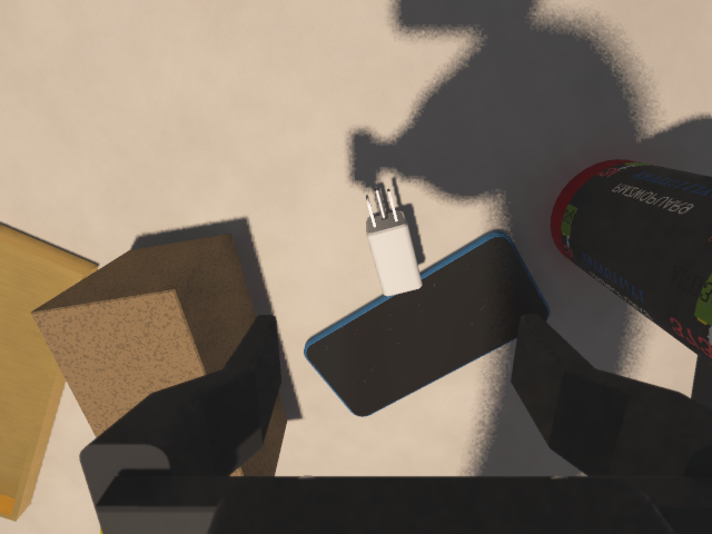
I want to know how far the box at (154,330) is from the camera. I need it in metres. 0.190 metres.
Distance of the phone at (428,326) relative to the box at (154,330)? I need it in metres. 0.169 metres.
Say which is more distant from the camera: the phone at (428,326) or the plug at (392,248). The phone.
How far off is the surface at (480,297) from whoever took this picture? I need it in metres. 0.270 metres.
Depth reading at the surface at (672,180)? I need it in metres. 0.187 metres.
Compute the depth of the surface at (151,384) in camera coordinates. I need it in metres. 0.201 metres.
